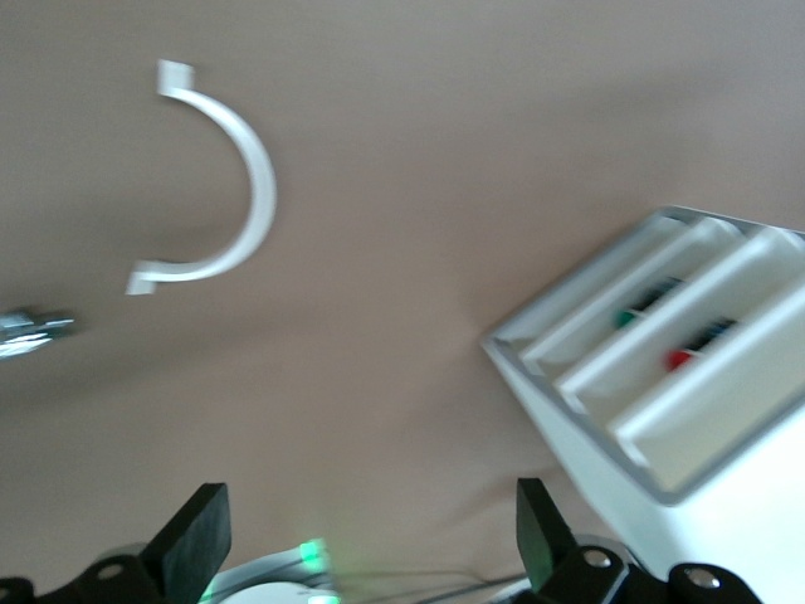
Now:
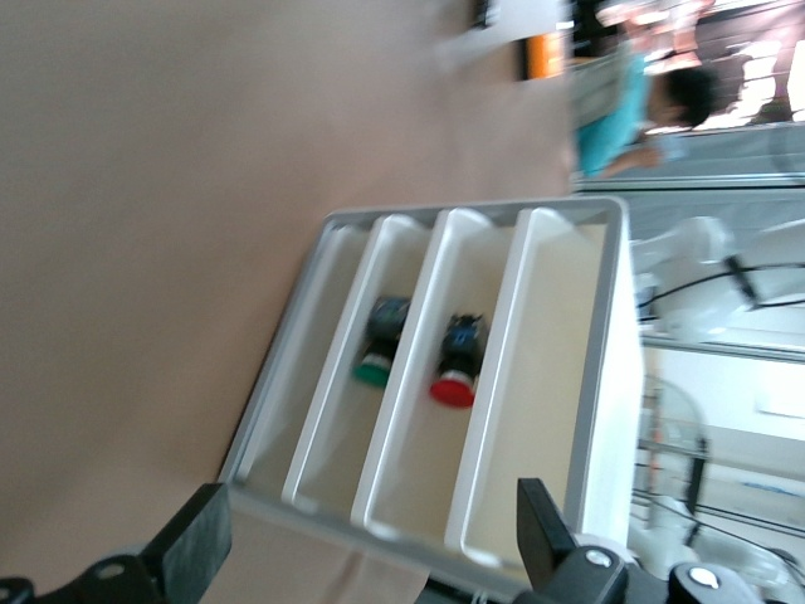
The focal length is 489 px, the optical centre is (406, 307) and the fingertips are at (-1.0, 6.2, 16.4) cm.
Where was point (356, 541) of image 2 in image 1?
[547, 399]
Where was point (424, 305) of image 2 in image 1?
[692, 292]
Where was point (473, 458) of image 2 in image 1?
[652, 399]
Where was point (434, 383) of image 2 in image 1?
[672, 354]
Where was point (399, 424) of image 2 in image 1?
[625, 357]
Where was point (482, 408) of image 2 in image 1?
[680, 375]
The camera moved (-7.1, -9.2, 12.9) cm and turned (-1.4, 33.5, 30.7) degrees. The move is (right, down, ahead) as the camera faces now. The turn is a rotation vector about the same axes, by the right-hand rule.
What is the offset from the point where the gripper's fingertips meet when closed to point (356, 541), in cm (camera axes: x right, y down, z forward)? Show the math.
Same point in image 1: (547, 399)
Lens distortion: small
Without the rotation = (547, 399) rotated by (1.4, -33.5, -30.7) degrees = (291, 378)
Parallax in y = 378 - 541 = -163 px
Pixels from centre = 378 - 307 = 71 px
Depth = (focal length * move down - pixels from centre * move ahead) / parallax = (489 * (-9.2) - 71 * 12.9) / (-163) = (-4498.8 - 915.9) / (-163) = -5414.7 / (-163) = 33.2 cm
Right of the camera ~ -3.4 cm
Down from the camera ~ 16.1 cm
Offset = (right, down, depth) - fingertips = (-3.4, 16.1, 33.2) - (-1.0, 6.2, 16.4) = (-2.4, 9.9, 16.8) cm
Between the fingers? no
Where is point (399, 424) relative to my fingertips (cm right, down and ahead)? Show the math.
Same point in image 1: (625, 357)
Lens distortion: small
Without the rotation = (625, 357) rotated by (1.4, -33.5, -30.7) degrees = (330, 305)
Parallax in y = 305 - 424 = -119 px
Pixels from centre = 305 - 307 = -2 px
Depth = (focal length * move down - pixels from centre * move ahead) / parallax = (489 * (-9.2) - (-2) * 12.9) / (-119) = (-4498.8 - (-25.8)) / (-119) = -4473 / (-119) = 37.6 cm
Right of the camera = (x - centre x) * depth / focal length = (399 - 406) * 37.6 / 489 = -0.5 cm
Down from the camera = (y - centre y) * depth / focal length = (424 - 307) * 37.6 / 489 = 9.0 cm
Offset = (right, down, depth) - fingertips = (-0.5, 9.0, 37.6) - (-1.0, 6.2, 16.4) = (0.5, 2.8, 21.2) cm
Between the fingers? no
